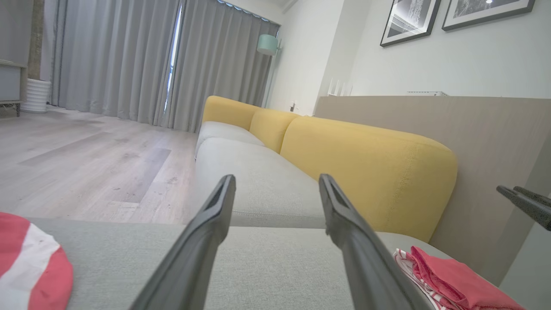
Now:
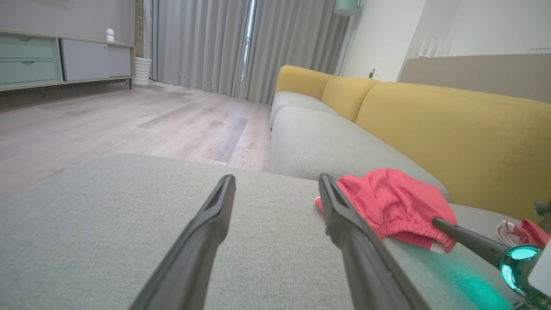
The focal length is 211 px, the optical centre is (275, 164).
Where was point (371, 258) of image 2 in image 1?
on the gripper
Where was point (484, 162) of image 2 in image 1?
[382, 188]
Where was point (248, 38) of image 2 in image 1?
[172, 66]
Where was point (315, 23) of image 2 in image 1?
[241, 59]
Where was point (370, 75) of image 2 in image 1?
[291, 108]
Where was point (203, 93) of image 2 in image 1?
[118, 121]
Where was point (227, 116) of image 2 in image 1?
[145, 147]
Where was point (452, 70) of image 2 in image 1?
[354, 107]
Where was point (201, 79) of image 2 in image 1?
[116, 105]
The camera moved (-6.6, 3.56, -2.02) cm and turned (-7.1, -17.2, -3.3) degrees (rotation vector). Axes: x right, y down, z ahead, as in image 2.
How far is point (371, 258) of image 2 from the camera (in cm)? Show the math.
Match in image 1: it moves with the camera, so can't triangulate
Depth by eye ~ 6.2 cm
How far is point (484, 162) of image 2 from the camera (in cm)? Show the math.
Match in image 1: (382, 188)
Lens distortion: too large to triangulate
Depth by eye ~ 64.4 cm
